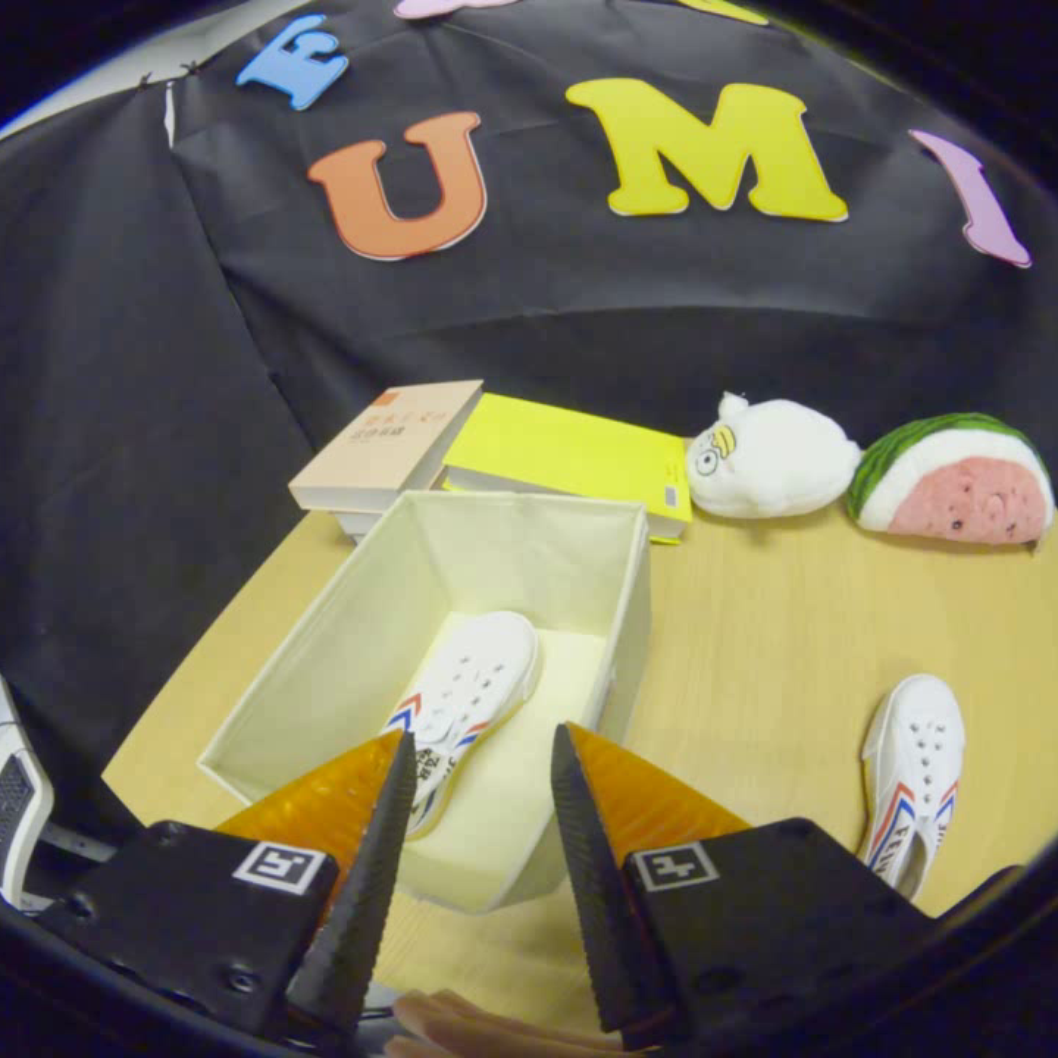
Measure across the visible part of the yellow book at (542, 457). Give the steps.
Real size ≈ 26.2 cm
Edges: (455, 436), (688, 492)
Size in pixels = √((688 − 455)² + (492 − 436)²) = 240 px
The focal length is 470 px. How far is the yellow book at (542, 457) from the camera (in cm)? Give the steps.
Depth = focal length × real size ÷ size in pixels = 470 × 26.2 ÷ 240 = 51.3 cm
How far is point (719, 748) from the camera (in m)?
0.292
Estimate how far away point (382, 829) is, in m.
0.087
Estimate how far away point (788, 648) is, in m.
0.341
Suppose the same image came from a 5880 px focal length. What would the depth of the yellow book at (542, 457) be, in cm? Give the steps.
Depth = focal length × real size ÷ size in pixels = 5880 × 26.2 ÷ 240 = 641.9 cm
